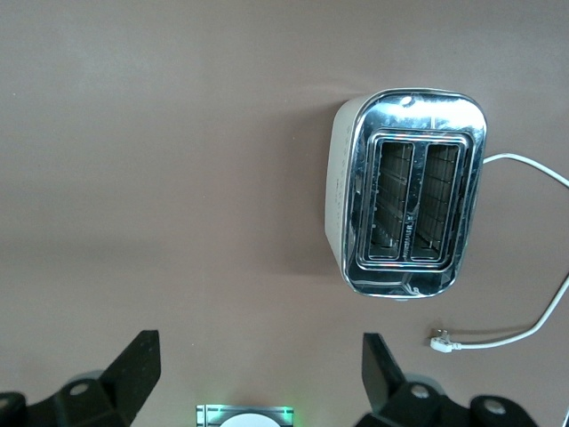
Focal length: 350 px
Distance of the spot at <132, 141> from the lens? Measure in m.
It's 0.543 meters away.

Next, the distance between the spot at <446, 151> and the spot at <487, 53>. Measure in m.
About 0.241 meters, straight-line.

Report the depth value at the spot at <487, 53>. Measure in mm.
Depth: 522 millimeters.

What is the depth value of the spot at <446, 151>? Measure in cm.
I'd estimate 40.3 centimeters.

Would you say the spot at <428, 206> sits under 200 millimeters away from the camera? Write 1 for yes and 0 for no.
0

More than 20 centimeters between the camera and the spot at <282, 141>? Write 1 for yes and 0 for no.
1

